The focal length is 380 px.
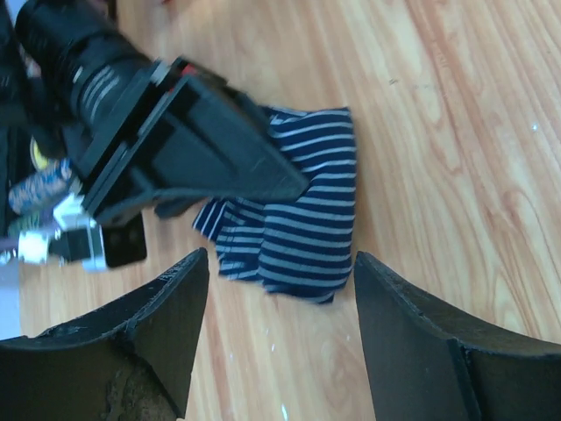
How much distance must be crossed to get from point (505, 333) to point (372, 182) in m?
0.13

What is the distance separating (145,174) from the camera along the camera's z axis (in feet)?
0.67

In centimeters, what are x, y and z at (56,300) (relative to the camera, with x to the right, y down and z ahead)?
(-28.2, 11.3, 47.5)

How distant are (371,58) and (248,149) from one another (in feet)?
0.28

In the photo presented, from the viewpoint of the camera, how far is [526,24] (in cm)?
15.9

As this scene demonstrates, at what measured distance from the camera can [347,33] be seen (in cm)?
21.9

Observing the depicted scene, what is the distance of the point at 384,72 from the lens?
202 millimetres

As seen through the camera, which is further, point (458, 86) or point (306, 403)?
point (306, 403)

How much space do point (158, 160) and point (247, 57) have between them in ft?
0.38

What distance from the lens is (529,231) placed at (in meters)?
0.15

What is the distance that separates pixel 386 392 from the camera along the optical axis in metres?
0.10

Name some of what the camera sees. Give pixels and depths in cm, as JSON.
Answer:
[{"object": "striped underwear", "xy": [301, 219], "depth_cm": 19.2}]

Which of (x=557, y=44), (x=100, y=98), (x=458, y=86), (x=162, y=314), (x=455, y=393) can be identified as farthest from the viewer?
(x=100, y=98)

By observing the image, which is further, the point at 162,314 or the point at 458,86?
the point at 458,86

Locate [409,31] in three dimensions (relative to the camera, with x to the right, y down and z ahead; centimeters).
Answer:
(6.7, -9.2, 19.4)

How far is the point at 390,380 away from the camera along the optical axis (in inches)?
3.89

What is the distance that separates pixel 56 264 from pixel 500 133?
508 mm

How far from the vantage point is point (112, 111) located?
200mm
